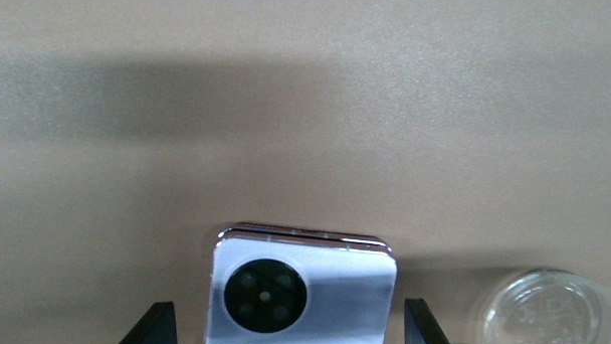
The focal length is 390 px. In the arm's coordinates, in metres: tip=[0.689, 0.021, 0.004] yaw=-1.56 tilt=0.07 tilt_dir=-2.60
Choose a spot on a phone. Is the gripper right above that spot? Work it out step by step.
Phone: at (300, 297)
Going straight down, the gripper lands at: (290, 307)
Error right in the image ~ 0.004 m
Error up in the image ~ 0.005 m
Image right, in the arm's axes = (cos(yaw), sin(yaw)) = (cos(-1.56), sin(-1.56)) = (0.011, -1.000)
Image up, in the arm's axes = (-sin(yaw), cos(yaw)) = (1.000, 0.011)
Move = error right * image right + error up * image up = 0.004 * (0.011, -1.000) + 0.005 * (1.000, 0.011) = (0.005, -0.004) m
Target = tip + move = (0.689, 0.021) + (0.005, -0.004) = (0.694, 0.017) m
Distance to move = sqrt(0.005**2 + (-0.004)**2) = 0.006 m
Lined up (within 0.02 m)? 0.006 < 0.02, so yes
